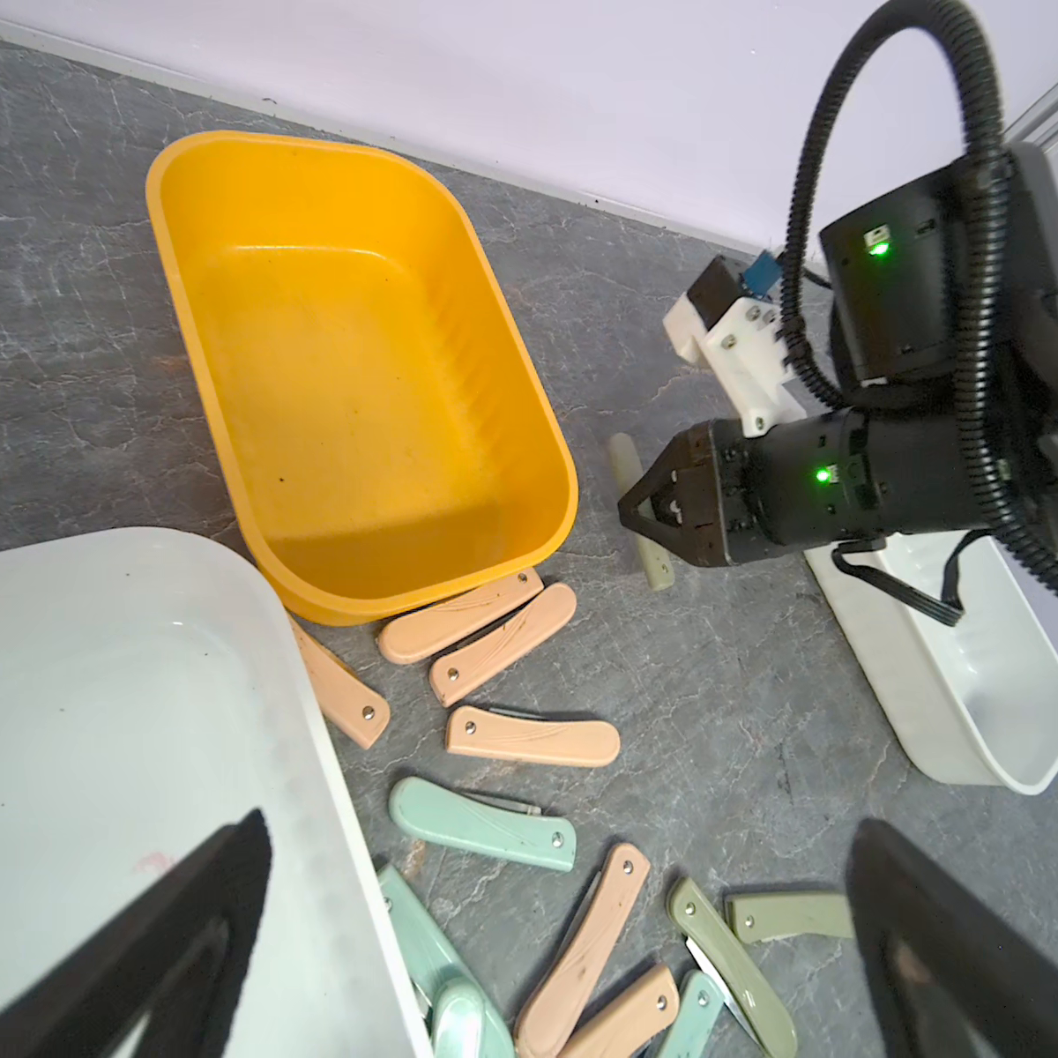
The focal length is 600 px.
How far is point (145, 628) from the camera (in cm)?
25.4
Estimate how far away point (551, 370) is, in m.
0.43
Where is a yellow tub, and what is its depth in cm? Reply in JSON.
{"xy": [382, 420], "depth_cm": 34.8}
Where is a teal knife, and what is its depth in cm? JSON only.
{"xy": [499, 828], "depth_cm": 28.9}
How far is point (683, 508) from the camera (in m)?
0.28
